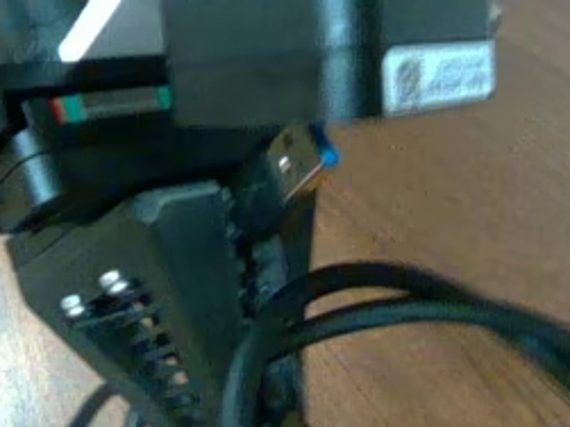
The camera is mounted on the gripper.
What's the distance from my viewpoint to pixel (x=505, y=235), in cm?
52.4 centimetres
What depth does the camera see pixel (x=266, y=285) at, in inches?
6.5 inches
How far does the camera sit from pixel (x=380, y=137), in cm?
62.6 centimetres
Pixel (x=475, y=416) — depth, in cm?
41.9 centimetres
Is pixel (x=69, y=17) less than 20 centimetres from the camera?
Yes
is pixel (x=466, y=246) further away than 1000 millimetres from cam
No
